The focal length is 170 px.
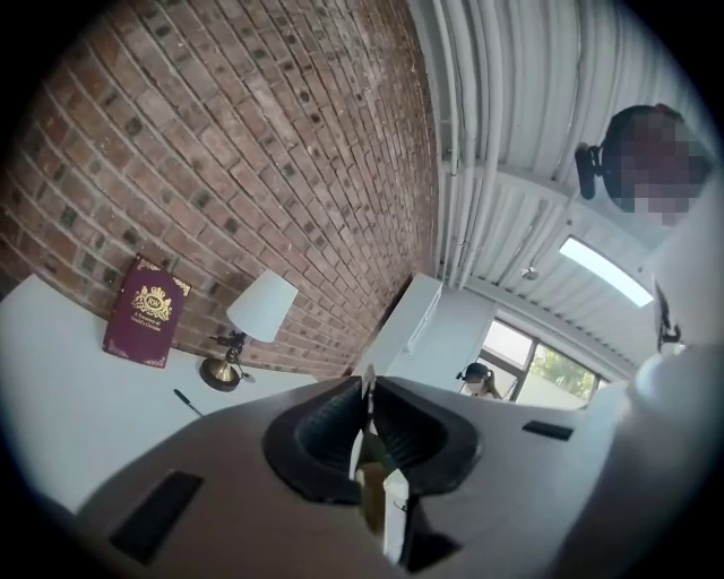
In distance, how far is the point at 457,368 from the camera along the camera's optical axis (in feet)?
6.774

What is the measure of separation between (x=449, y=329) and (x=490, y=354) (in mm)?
885

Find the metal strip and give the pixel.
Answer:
[368, 382]

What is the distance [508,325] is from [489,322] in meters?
0.543

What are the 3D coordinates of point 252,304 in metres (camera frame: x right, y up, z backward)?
(-0.286, -0.039, -0.397)

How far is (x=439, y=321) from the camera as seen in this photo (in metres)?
2.380

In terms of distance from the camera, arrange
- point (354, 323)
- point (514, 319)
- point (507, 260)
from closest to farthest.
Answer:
point (354, 323) < point (507, 260) < point (514, 319)

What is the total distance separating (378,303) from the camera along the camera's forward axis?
52.28 inches

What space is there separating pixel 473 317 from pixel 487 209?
5.434 ft

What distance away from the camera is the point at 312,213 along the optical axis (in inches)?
22.33

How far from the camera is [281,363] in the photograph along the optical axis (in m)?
0.746

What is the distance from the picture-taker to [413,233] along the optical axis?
1.303m

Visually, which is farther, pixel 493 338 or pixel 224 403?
pixel 493 338

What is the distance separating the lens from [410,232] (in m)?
1.249

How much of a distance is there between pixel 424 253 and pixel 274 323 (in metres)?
1.655

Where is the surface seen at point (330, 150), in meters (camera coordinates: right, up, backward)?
(-0.113, 0.490, -0.495)

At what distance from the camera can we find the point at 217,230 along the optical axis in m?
0.355

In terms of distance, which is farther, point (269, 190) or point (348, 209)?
point (348, 209)
